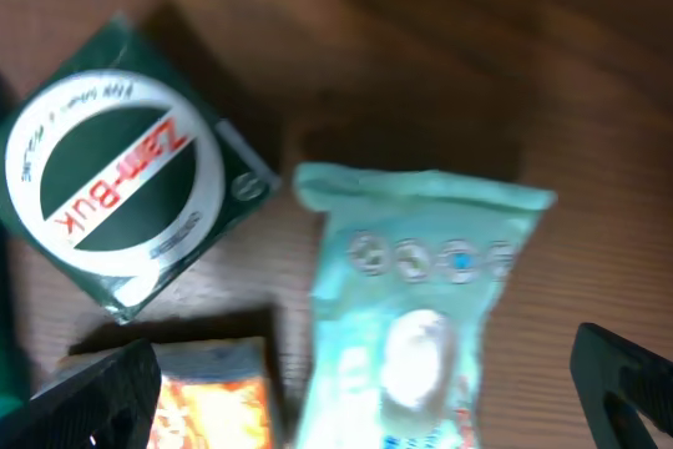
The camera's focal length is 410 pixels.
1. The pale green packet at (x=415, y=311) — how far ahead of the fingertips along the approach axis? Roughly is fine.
4 cm
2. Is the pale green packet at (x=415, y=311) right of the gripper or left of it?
Right
